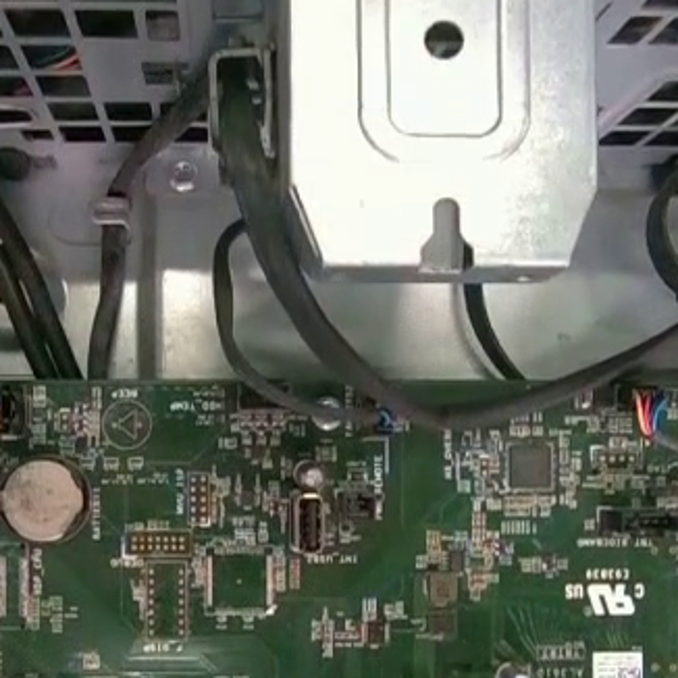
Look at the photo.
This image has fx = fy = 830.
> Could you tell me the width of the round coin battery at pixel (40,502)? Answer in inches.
Roughly 0.9 in
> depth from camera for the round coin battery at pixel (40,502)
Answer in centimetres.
Roughly 20.2 cm
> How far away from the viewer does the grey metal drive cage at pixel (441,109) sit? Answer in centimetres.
Roughly 12.8 cm
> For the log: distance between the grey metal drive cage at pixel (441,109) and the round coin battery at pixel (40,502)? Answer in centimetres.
Roughly 12.7 cm
